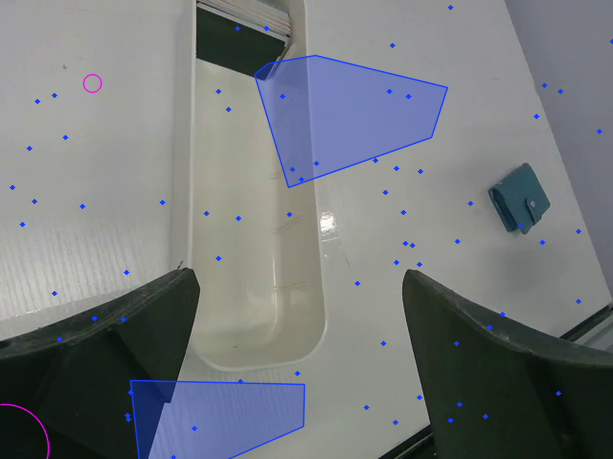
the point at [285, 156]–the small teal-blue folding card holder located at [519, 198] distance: 15.3 inches
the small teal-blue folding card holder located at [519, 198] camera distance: 21.7 inches
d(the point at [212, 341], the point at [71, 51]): 10.4 inches
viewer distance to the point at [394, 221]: 17.2 inches
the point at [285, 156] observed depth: 13.9 inches
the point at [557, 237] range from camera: 23.7 inches
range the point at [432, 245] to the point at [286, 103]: 9.6 inches
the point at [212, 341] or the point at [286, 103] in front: The point at [212, 341]
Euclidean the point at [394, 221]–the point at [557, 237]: 13.7 inches
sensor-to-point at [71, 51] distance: 12.0 inches
